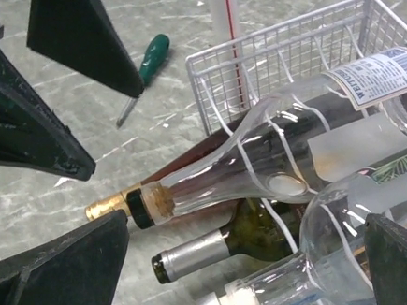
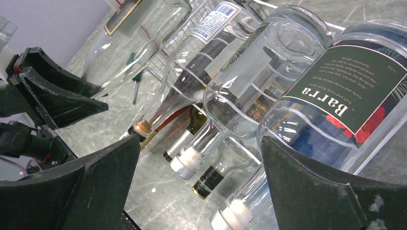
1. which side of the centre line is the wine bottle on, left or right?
Right
